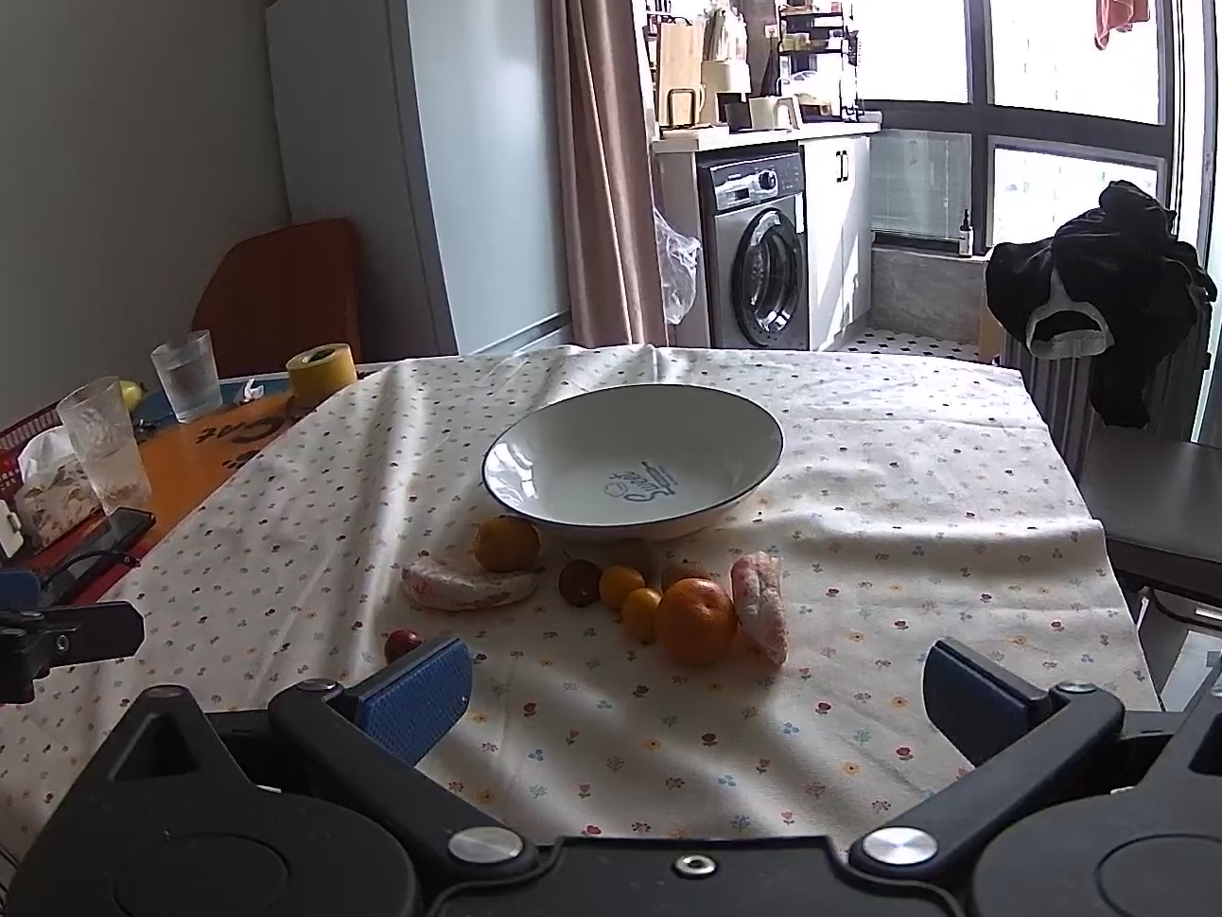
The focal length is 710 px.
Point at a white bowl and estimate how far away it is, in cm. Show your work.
Position in the image: (645, 461)
Edge pixels: (484, 461), (776, 461)
Span in the image = 776 - 484 = 292 px
Actual span ≈ 20.0 cm
Depth = focal length × actual span / span in the image = 710 × 20.0 / 292 = 48.6 cm
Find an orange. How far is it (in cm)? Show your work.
Position in the image: (698, 619)
Edge pixels: (668, 589), (723, 655)
Span in the image = √((723 - 668)² + (655 - 589)²) = 86 px
Actual span ≈ 4.2 cm
Depth = focal length × actual span / span in the image = 710 × 4.2 / 86 = 34.7 cm
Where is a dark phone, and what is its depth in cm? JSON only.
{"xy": [125, 525], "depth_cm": 48.1}
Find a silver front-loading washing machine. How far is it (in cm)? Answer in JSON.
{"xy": [750, 201], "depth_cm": 193.9}
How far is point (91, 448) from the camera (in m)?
0.48
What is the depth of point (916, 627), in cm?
35.5
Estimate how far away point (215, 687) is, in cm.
33.1
